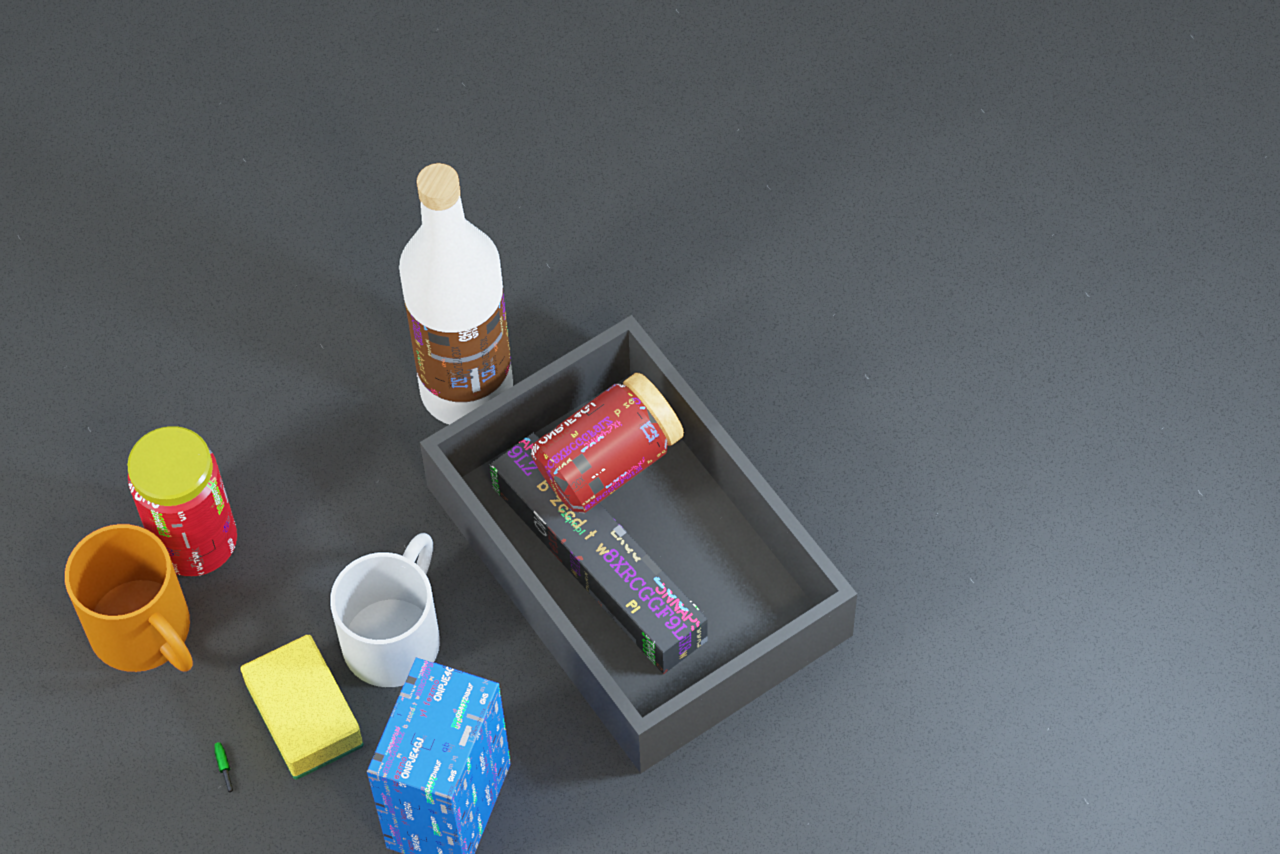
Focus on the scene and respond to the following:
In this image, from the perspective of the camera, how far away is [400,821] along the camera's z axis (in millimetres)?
2163

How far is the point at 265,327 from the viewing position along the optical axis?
244.9 centimetres

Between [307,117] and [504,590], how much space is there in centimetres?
48.6

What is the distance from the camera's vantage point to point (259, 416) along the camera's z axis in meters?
2.409

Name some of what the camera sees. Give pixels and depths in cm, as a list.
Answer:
- sponge (302, 707): 224.5 cm

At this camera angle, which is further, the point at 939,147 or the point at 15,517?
the point at 939,147

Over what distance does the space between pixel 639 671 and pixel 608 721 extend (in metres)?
0.056

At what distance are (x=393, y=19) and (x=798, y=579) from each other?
2.128 ft

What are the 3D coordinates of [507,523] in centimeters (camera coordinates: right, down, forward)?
(-10.5, 7.6, 235.4)

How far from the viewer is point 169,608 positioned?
2253mm

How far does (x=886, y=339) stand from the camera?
243.3 centimetres

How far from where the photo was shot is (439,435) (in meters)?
2.311

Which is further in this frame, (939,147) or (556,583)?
(939,147)

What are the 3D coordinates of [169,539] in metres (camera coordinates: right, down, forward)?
(-0.361, 0.086, 2.279)

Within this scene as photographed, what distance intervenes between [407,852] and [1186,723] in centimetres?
59.9

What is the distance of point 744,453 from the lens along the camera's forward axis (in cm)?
238.4

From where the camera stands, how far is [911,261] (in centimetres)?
246.8
